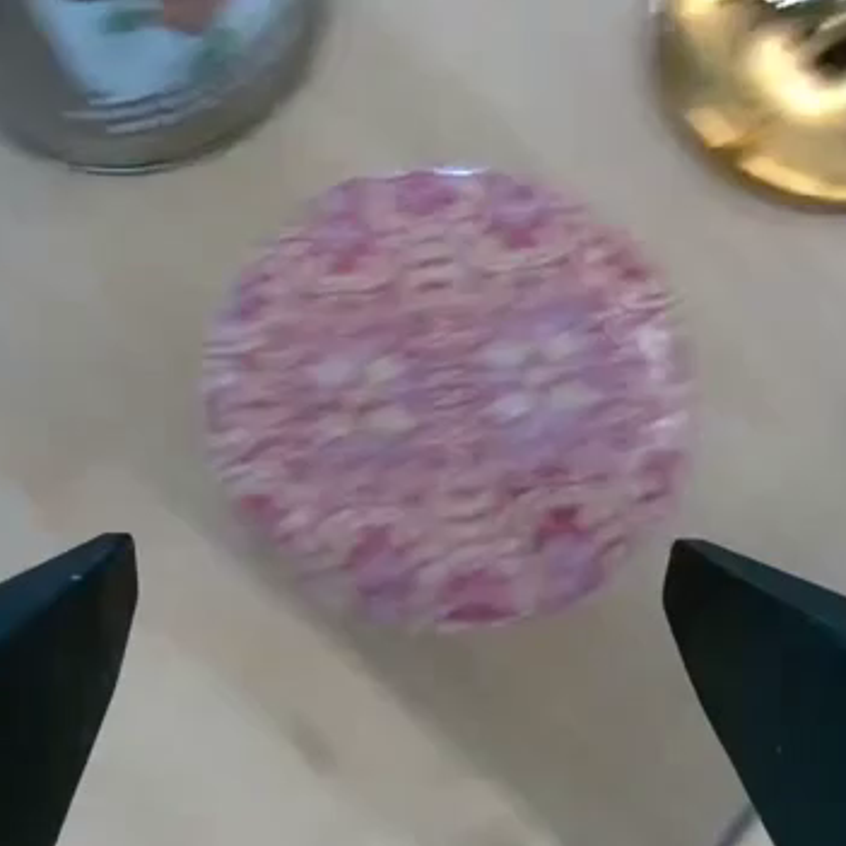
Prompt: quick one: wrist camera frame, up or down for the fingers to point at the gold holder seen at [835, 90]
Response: up

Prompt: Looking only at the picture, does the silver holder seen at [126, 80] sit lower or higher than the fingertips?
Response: higher

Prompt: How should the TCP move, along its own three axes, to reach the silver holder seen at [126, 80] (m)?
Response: left: 0.043; up: 0.066; forward: 0.042

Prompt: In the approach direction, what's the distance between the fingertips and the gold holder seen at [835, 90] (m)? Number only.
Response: 0.059

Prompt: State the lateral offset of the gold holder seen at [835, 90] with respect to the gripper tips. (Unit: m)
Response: right: 0.084

